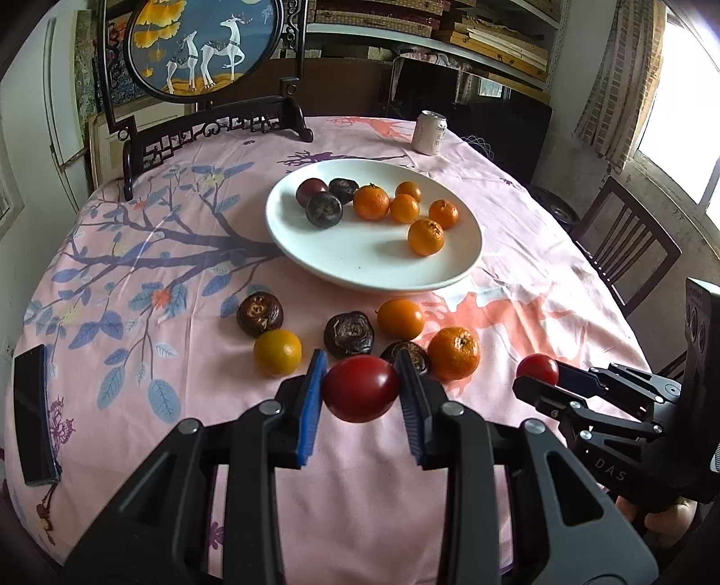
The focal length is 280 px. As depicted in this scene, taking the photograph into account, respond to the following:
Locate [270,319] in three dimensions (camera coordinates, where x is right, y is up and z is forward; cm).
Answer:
(-7.3, -2.8, 21.6)

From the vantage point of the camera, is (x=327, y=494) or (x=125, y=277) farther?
(x=125, y=277)

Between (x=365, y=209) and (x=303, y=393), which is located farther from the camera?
(x=365, y=209)

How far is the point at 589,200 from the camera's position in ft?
3.529

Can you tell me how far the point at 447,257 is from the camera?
0.308 m

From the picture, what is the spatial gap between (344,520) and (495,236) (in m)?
0.377

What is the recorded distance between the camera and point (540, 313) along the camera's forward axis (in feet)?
0.888

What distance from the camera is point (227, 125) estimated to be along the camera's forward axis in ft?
1.452

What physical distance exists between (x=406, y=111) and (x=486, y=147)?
474mm

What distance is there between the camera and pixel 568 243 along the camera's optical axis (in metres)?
0.376

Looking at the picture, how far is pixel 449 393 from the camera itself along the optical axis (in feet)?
0.691

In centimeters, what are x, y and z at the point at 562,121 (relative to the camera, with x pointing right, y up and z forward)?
(115.9, 94.2, 105.1)

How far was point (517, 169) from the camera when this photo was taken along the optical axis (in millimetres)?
1305

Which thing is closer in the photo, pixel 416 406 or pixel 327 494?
pixel 416 406

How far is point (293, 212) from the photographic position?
0.317m

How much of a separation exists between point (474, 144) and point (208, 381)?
57.47 inches

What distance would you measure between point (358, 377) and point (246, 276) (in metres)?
0.196

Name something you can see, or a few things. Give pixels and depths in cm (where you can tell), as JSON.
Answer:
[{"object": "red tomato", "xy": [360, 394], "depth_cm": 10.2}, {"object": "round deer-and-ginkgo panel", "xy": [202, 45]}]
